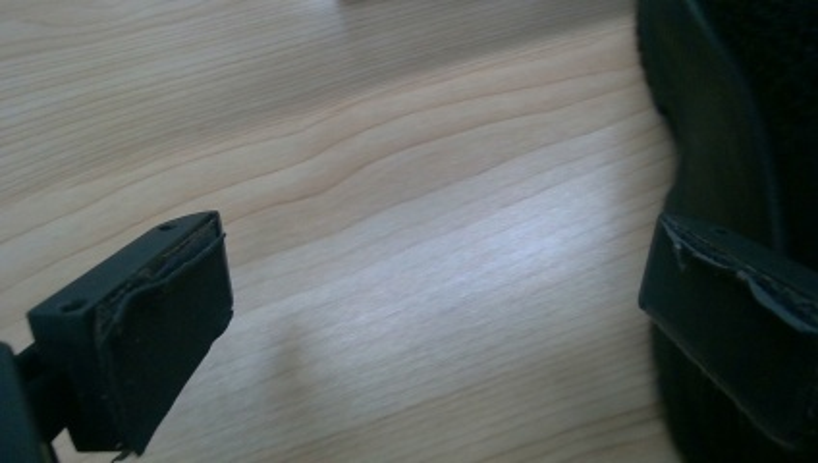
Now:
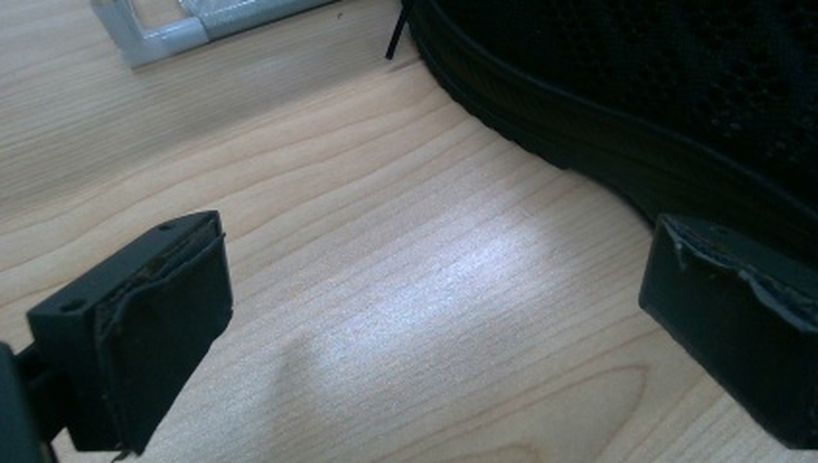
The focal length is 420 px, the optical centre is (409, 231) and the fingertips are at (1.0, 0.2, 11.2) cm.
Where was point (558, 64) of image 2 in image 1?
out of view
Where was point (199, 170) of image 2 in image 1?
[425, 105]
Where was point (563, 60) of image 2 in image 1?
out of view
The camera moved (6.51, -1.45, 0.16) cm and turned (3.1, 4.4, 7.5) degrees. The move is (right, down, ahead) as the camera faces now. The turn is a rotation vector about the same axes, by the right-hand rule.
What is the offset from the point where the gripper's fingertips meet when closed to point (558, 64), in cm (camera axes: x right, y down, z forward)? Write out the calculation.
Same point in image 1: out of view, so can't triangulate
Estimated depth ≈ 13.1 cm
Right of the camera = (x - centre x) · depth / focal length = (558 - 409) · 13.1 / 420 = 4.6 cm
Down from the camera = (y - centre y) · depth / focal length = (64 - 231) · 13.1 / 420 = -5.2 cm
Offset = (right, down, depth) - fingertips = (4.6, -5.2, 13.1) - (1.0, 0.2, 11.2) = (3.6, -5.4, 1.9) cm
Is that point where the fingertips would close? no
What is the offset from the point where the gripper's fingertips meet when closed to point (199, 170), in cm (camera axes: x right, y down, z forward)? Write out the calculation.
Same point in image 1: (425, 105)
Lens distortion: small
With the camera's turn undone = (425, 105) rotated by (-3.1, -4.4, -7.5) degrees = (378, 130)
Parallax in x = 378 - 199 = 179 px
Pixels from centre = 378 - 409 = -31 px
Depth = (focal length · move right - pixels from centre · move ahead) / parallax = (420 · 6.51 - (-31) · 0.16) / 179 = (2734.2 - (-4.96)) / 179 = 2739.16 / 179 = 15.3 cm
Right of the camera = (x - centre x) · depth / focal length = (199 - 409) · 15.3 / 420 = -7.7 cm
Down from the camera = (y - centre y) · depth / focal length = (170 - 231) · 15.3 / 420 = -2.2 cm
Offset = (right, down, depth) - fingertips = (-7.7, -2.2, 15.3) - (1.0, 0.2, 11.2) = (-8.7, -2.4, 4.1) cm
Is that point where the fingertips would close? no
